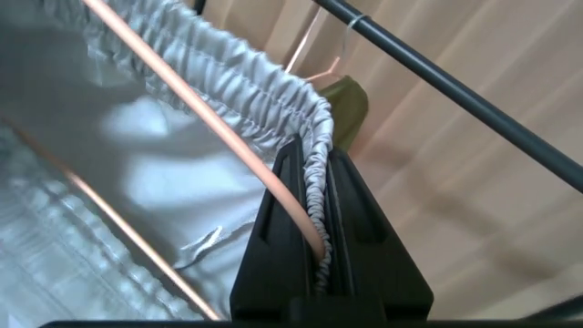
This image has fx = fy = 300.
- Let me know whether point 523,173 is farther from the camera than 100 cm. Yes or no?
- no
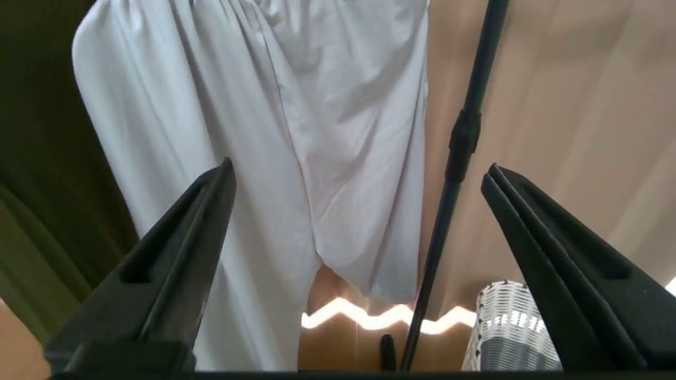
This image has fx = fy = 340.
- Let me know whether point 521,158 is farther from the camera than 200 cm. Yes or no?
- no
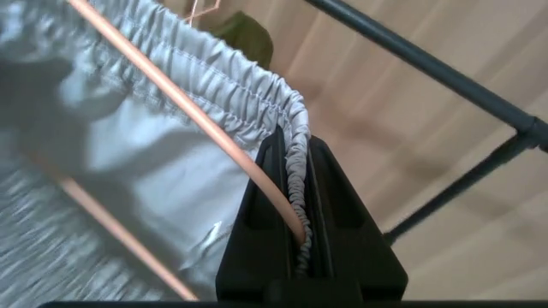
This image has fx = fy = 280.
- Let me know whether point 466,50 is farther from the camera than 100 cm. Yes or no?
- no
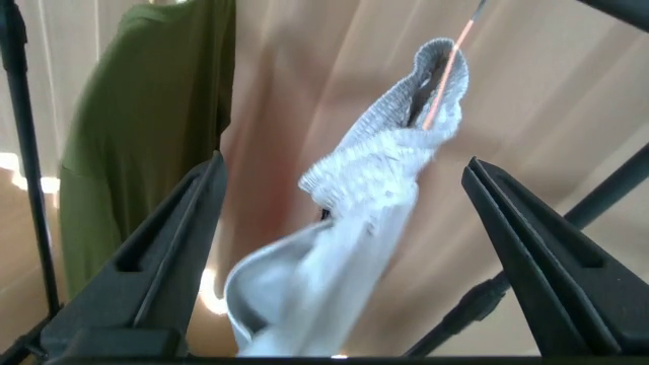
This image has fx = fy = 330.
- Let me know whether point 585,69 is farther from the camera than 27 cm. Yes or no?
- yes
